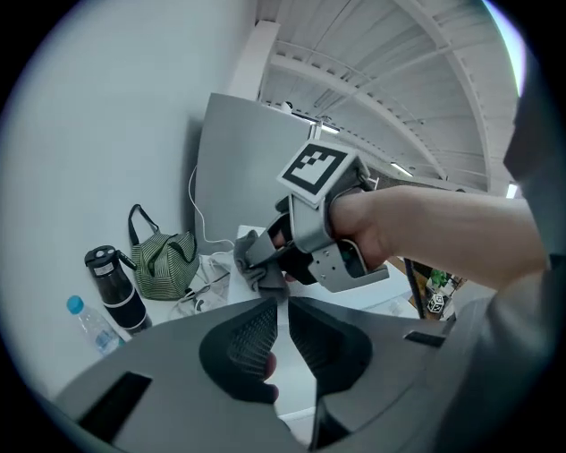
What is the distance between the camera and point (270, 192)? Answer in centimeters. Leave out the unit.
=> 65.3
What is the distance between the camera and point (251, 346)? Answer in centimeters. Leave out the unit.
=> 6.7
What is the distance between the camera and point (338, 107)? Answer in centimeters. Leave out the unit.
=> 172.3
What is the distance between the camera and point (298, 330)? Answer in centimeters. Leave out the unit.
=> 8.7
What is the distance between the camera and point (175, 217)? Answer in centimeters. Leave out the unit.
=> 53.7
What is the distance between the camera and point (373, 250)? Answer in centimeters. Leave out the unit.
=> 9.6
